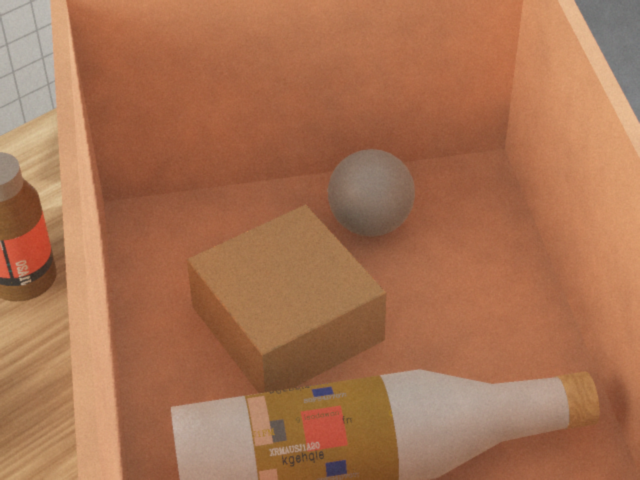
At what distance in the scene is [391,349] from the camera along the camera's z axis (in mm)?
785

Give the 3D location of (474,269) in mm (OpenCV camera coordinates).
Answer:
(99, 19, 830)

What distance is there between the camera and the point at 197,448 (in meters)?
0.668

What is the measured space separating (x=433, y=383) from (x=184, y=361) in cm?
16.7

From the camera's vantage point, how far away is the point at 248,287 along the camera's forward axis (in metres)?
0.760

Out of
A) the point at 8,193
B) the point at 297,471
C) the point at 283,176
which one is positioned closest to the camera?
the point at 297,471

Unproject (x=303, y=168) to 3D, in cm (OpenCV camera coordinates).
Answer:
(-1.1, -4.9, 88.8)

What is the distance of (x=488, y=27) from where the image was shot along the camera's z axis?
0.828 m

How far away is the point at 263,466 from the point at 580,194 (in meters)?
0.248

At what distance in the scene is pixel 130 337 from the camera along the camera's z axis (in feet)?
2.606

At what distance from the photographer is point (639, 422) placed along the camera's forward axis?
0.710 m

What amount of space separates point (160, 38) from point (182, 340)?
0.185 m

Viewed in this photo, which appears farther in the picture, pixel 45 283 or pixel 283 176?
pixel 283 176

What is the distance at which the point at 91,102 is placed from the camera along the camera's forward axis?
2.670 ft

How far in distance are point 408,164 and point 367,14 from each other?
0.439ft

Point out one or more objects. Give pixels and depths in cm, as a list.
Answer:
- box [287,300]: 75.3 cm

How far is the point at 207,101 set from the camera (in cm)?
83.0

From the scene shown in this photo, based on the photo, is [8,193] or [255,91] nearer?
[8,193]
